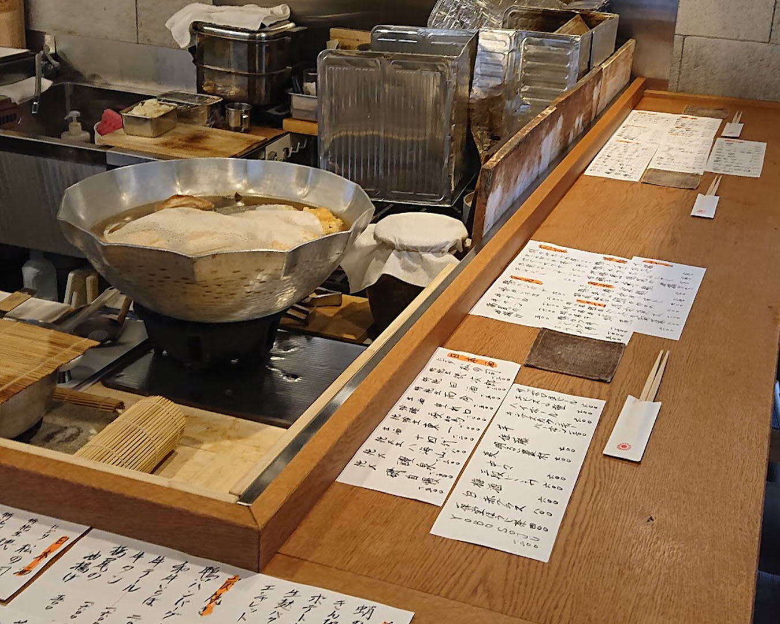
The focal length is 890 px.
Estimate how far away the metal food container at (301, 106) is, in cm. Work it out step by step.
Opposite edges: (303, 93), (304, 120)
True size ≈ 12.0 cm
Size in the image = sqrt((304 - 303)^2 + (120 - 93)^2) = 27 px
Depth = focal length * true size / size in the image = 890 * 12.0 / 27 = 395.6 cm
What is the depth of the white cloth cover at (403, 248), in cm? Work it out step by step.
Opposite edges: (344, 256), (463, 247)
True size ≈ 28.5 cm
Size in the image = sqrt((463 - 344)^2 + (256 - 247)^2) = 119 px
Depth = focal length * true size / size in the image = 890 * 28.5 / 119 = 213.2 cm
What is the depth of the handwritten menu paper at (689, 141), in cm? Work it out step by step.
Opposite edges: (649, 167), (721, 120)
True size ≈ 31.6 cm
Size in the image = sqrt((721 - 649)^2 + (167 - 120)^2) = 86 px
Depth = focal length * true size / size in the image = 890 * 31.6 / 86 = 327.0 cm
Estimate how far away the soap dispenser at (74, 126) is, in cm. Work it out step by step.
Opposite edges: (75, 110), (76, 142)
True size ≈ 14.8 cm
Size in the image = sqrt((76 - 75)^2 + (142 - 110)^2) = 32 px
Depth = focal length * true size / size in the image = 890 * 14.8 / 32 = 411.6 cm
